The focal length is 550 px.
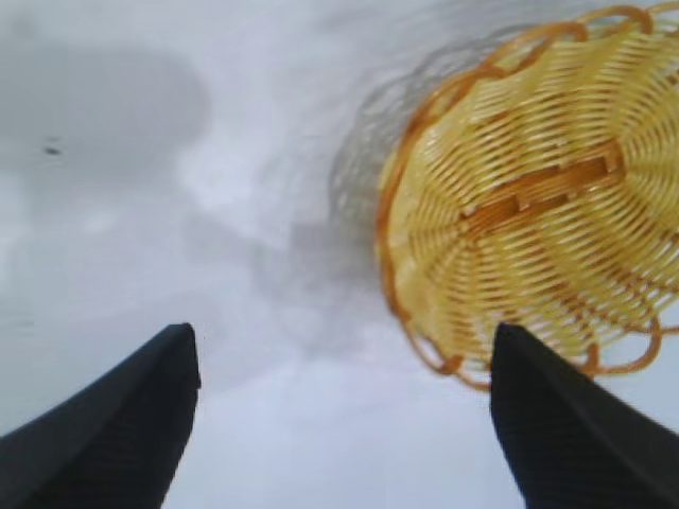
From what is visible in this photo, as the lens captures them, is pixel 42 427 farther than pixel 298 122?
No

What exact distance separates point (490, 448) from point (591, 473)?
0.19 meters

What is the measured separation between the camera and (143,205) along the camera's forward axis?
0.20 meters

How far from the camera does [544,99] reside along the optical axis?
20.3 centimetres

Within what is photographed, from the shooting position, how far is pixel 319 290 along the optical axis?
22.4cm

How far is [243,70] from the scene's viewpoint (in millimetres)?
201

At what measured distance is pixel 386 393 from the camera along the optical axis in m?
0.24

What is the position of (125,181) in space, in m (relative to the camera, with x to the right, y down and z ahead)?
(-0.079, -0.021, 0.198)

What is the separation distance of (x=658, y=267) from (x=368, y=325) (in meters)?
0.12

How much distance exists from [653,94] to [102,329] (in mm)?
227

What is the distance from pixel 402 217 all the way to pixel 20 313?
0.463ft

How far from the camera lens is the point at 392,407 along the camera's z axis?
242 millimetres

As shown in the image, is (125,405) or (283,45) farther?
(283,45)

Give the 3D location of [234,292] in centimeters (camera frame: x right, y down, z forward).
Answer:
(-4.4, 2.0, 21.5)

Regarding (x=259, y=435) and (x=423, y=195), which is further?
(x=259, y=435)

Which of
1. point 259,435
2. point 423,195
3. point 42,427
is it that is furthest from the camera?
point 259,435

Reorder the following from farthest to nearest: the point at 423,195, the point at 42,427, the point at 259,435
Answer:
the point at 259,435
the point at 423,195
the point at 42,427

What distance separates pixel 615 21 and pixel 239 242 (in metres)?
0.17

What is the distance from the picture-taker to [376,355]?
0.772 feet

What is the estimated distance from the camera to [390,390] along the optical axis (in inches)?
9.45

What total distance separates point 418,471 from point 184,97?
7.45 inches

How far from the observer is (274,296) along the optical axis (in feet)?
0.72

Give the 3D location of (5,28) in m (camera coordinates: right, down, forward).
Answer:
(-0.111, -0.069, 0.180)
